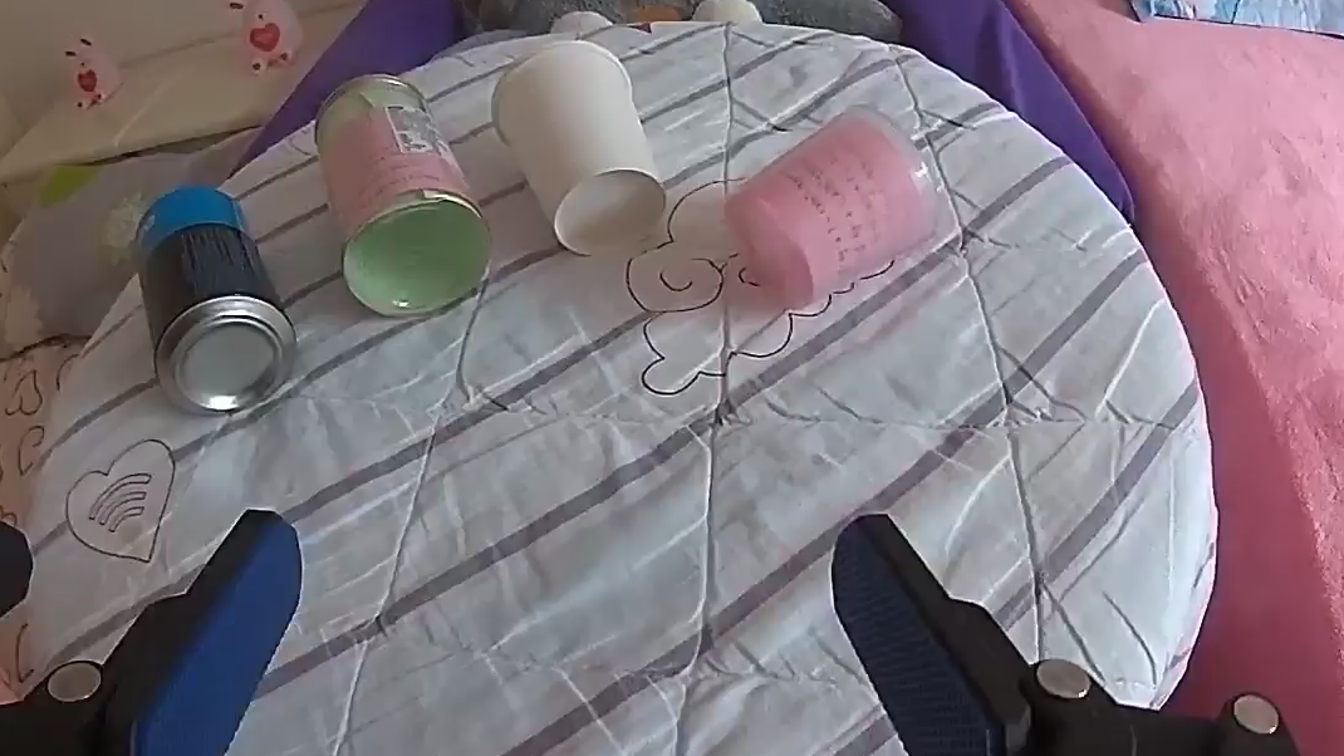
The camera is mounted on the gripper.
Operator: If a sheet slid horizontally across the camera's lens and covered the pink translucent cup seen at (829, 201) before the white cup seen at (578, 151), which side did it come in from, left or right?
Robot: right
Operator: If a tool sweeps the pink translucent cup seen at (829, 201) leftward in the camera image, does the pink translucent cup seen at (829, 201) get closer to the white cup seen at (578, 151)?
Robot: yes
